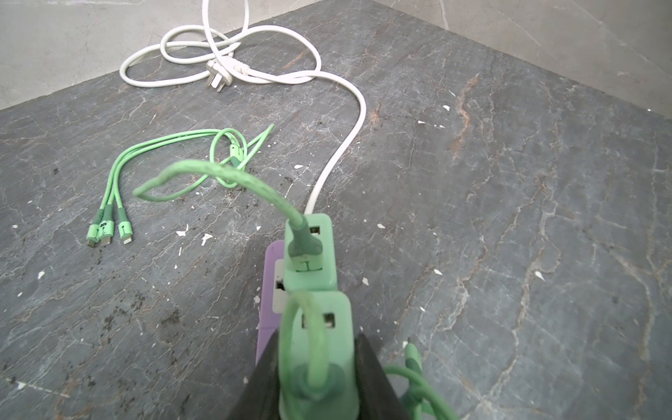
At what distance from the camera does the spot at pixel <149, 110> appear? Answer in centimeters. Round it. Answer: The spot at pixel <149, 110> sits about 31 centimeters away.
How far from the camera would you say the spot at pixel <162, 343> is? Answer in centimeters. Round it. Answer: Close to 17 centimeters.
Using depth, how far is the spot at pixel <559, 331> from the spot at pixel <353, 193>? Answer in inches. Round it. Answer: Looks like 7 inches.
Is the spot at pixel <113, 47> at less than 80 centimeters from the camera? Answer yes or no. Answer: yes
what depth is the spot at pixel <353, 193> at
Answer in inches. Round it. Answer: I'd say 9 inches.
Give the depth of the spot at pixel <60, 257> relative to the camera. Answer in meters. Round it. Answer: Looks like 0.20 meters.
